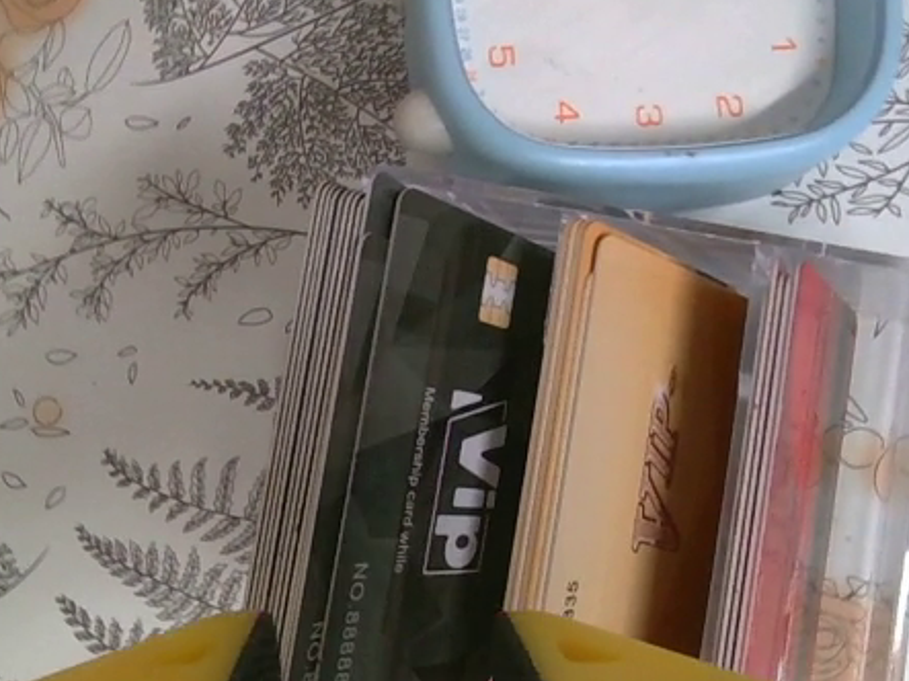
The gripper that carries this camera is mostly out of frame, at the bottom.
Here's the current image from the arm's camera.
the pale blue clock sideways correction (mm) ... right by 51
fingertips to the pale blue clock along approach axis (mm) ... 98
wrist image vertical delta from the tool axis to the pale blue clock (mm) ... up by 60
